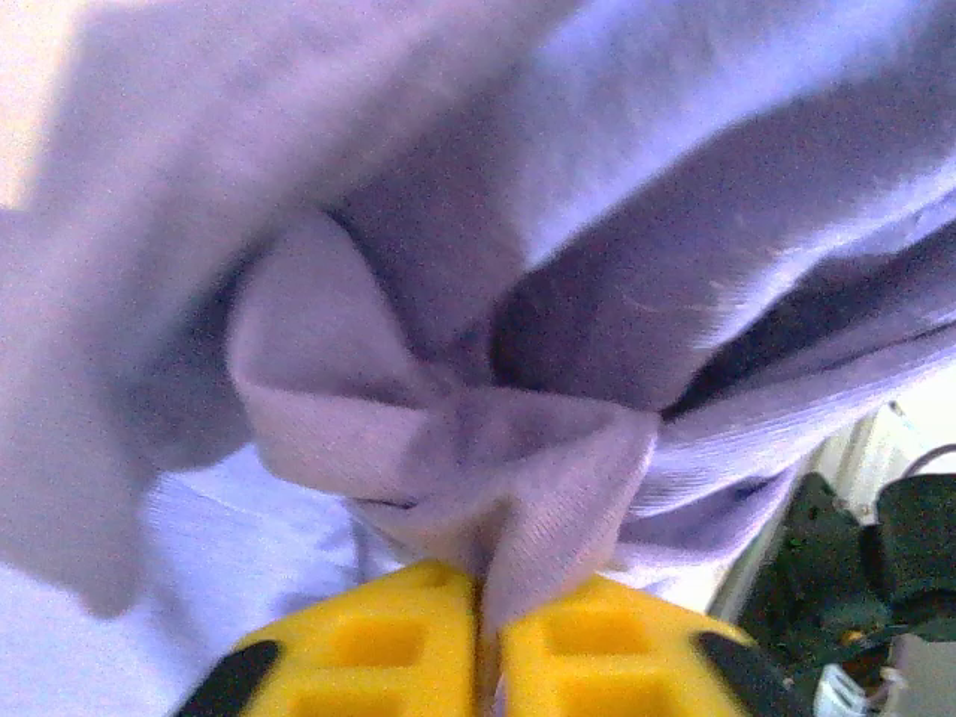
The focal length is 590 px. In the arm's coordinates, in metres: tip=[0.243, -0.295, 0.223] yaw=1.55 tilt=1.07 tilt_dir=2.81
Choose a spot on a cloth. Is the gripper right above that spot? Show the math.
Cloth: pixel (635, 283)
Where the gripper would land: (488, 576)
Gap right in the picture ≈ -0.002 m
Gap up in the picture ≈ 0.030 m
Picture right, in the arm's axes = (cos(yaw), sin(yaw)) = (cos(1.55), sin(1.55)) = (0.021, 1.000)
Picture up, in the arm's axes = (-sin(yaw), cos(yaw)) = (-1.000, 0.021)
Move = gap right × picture right + gap up × picture up = -0.002 × (0.021, 1.000) + 0.030 × (-1.000, 0.021) = (-0.030, -0.001) m
New position = tip + move = (0.243, -0.295) + (-0.030, -0.001) = (0.213, -0.296) m
Distance to move = √((-0.030)² + (-0.001)²) = 0.030 m
Lined up (within 0.02 m)? 0.030 ≥ 0.02, so no
